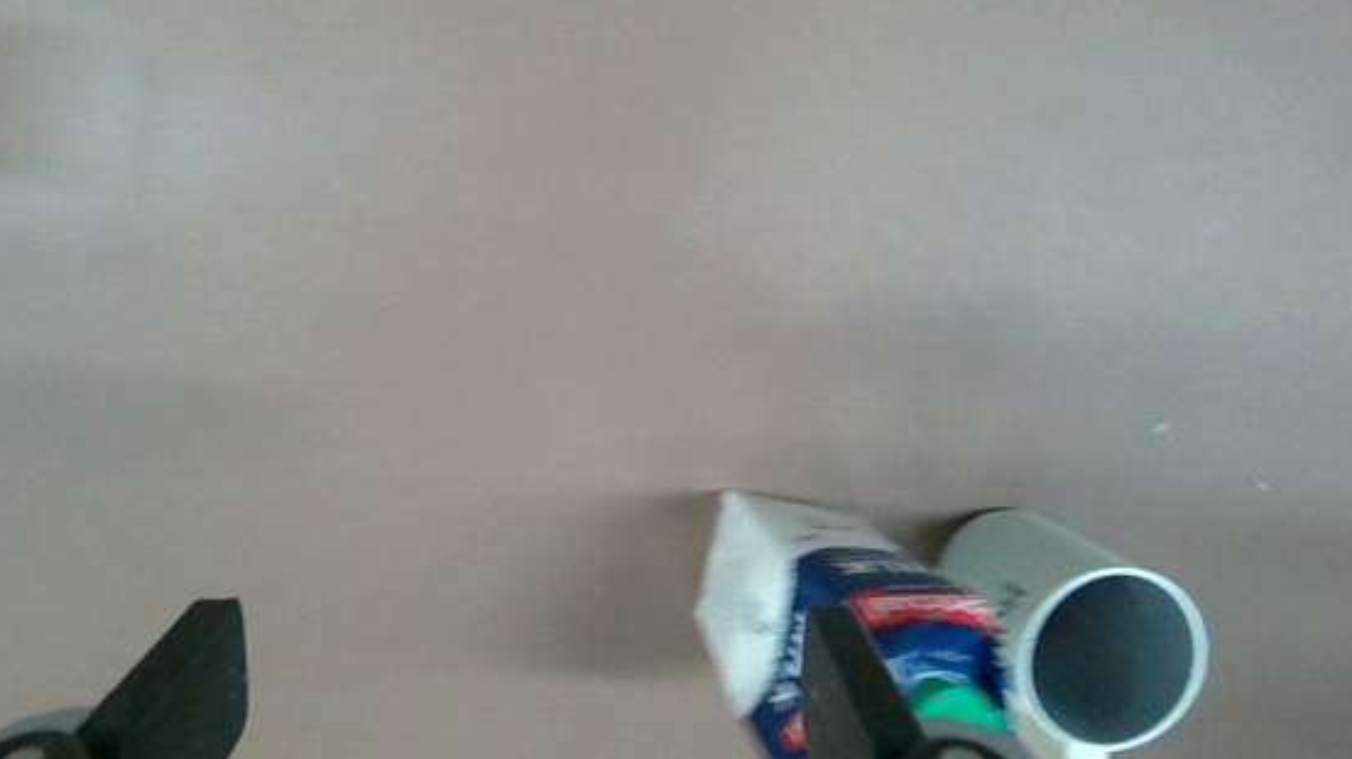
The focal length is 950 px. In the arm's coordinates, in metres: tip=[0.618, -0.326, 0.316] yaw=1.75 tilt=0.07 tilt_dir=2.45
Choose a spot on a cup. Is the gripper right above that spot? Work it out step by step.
Cup: at (1100, 635)
Where the gripper would land: (531, 397)
Error right in the picture ≈ 0.281 m
Error up in the picture ≈ -0.121 m
Picture right, in the arm's axes = (cos(yaw), sin(yaw)) = (cos(1.75), sin(1.75)) = (-0.178, 0.984)
Picture up, in the arm's axes = (-sin(yaw), cos(yaw)) = (-0.984, -0.178)
Move = error right × picture right + error up × picture up = 0.281 × (-0.178, 0.984) + (-0.121) × (-0.984, -0.178) = (0.069, 0.298) m
Goal = tip + move = (0.618, -0.326) + (0.069, 0.298) = (0.687, -0.028) m
Distance to move = √(0.069² + 0.298²) = 0.306 m
Lined up (within 0.02 m)? 0.306 ≥ 0.02, so no
